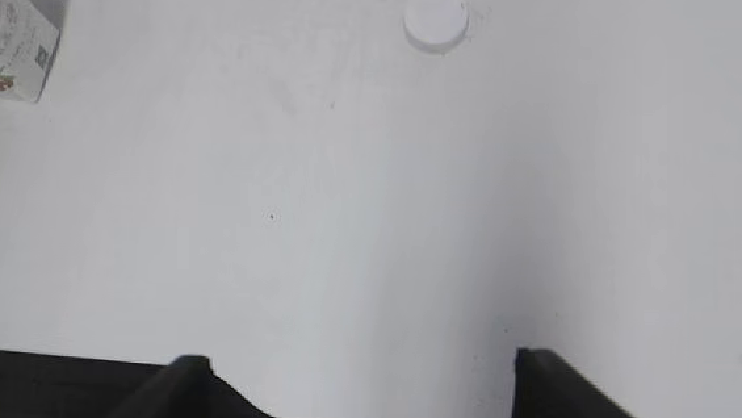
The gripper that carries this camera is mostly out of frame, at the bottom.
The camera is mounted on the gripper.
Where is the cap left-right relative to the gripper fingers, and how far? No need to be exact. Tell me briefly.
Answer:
Looks like 5 centimetres to the right.
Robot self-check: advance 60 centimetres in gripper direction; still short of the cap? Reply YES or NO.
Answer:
NO
